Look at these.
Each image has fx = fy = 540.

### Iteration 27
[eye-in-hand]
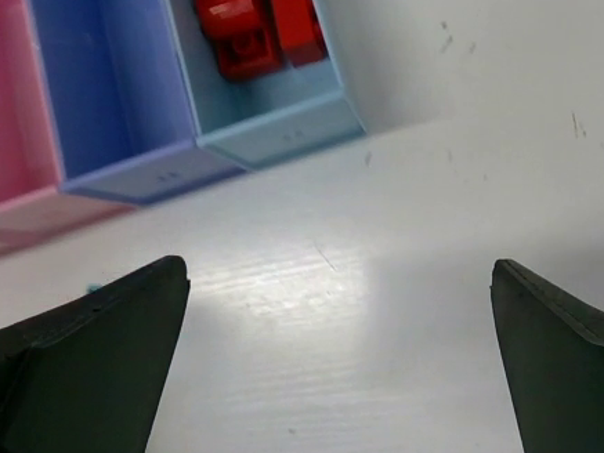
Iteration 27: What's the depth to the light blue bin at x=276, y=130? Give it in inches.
10.5

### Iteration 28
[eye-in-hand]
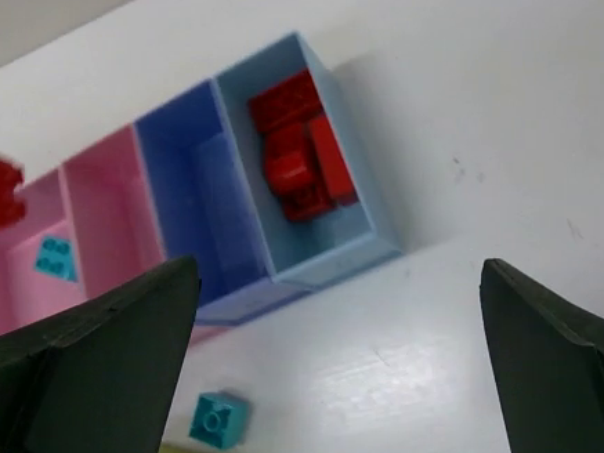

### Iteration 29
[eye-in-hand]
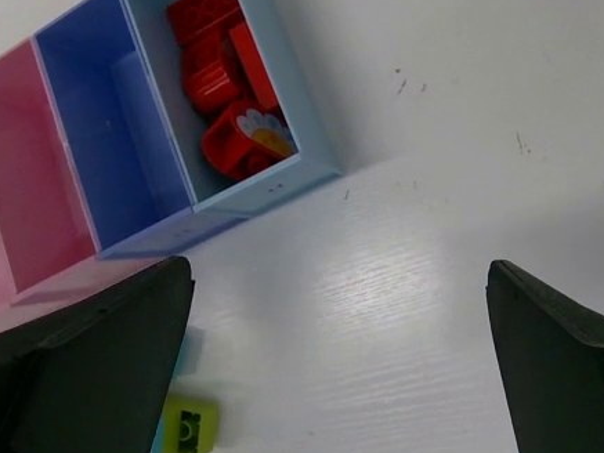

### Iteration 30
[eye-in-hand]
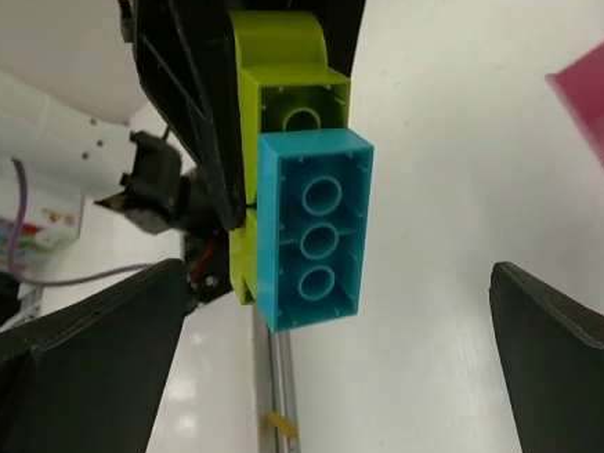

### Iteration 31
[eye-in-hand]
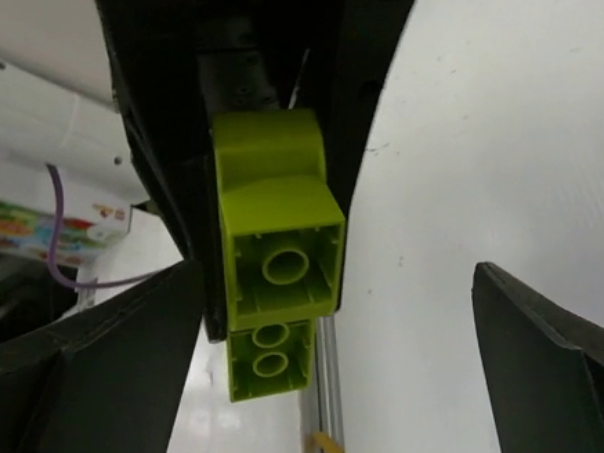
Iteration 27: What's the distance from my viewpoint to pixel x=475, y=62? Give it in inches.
11.7
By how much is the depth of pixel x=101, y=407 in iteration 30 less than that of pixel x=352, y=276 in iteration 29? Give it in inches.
10.0
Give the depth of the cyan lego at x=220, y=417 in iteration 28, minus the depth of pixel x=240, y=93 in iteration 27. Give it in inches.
2.9
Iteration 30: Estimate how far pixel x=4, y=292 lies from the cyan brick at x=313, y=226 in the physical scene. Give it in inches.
132.4
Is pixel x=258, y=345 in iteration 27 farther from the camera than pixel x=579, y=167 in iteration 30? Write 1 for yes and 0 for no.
0
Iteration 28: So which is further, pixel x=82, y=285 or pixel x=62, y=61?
pixel x=62, y=61
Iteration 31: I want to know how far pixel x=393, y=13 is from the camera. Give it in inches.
5.6
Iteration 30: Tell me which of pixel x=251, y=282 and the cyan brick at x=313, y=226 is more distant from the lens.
pixel x=251, y=282
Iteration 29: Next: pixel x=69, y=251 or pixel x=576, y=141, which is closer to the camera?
pixel x=576, y=141
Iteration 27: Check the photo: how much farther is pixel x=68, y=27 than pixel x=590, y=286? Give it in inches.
1.8
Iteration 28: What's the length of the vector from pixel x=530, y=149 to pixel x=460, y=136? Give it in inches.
2.0
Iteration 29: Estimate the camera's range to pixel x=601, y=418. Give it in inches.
3.0
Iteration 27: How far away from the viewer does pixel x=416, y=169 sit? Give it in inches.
11.9
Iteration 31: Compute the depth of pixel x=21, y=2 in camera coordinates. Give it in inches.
27.1
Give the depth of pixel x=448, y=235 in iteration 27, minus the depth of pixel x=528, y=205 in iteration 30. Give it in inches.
-3.8
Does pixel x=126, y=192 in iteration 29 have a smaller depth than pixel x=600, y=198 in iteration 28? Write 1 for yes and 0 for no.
0
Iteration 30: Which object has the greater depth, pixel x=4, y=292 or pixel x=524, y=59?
pixel x=4, y=292
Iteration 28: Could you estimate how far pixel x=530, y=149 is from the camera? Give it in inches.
14.5
